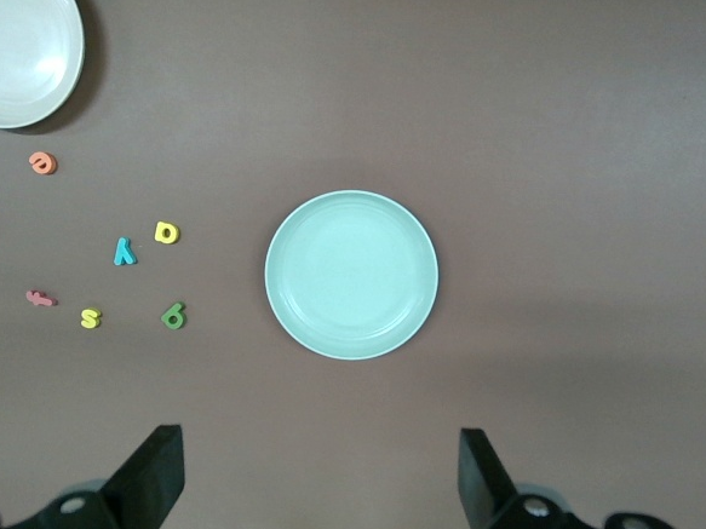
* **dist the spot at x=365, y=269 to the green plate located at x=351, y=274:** 0.7 inches
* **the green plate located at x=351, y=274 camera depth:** 22.0 inches
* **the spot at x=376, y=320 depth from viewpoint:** 22.3 inches
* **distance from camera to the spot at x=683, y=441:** 22.6 inches
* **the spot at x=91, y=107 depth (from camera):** 21.6 inches
